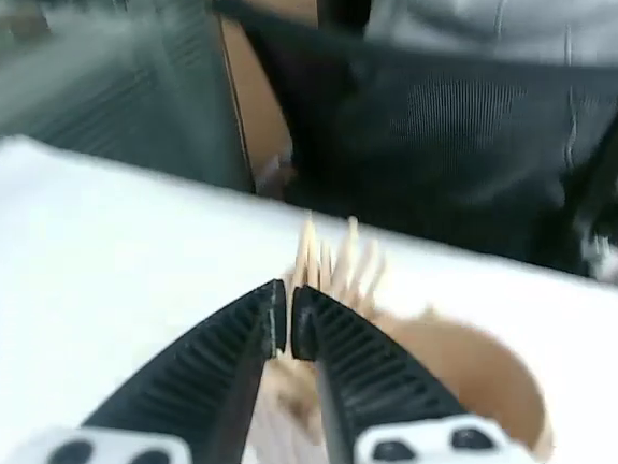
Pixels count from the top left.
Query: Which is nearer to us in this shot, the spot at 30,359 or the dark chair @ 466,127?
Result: spot at 30,359
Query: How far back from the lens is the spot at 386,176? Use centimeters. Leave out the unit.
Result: 59.2
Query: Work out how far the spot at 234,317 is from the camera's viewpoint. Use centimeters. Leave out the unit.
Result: 11.7
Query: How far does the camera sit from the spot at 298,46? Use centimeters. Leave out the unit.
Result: 48.8
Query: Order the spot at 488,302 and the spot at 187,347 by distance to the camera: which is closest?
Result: spot at 187,347
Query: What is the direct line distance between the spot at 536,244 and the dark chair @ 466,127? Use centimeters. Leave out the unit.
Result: 18.7
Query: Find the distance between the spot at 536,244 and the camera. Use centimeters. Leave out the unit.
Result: 57.2
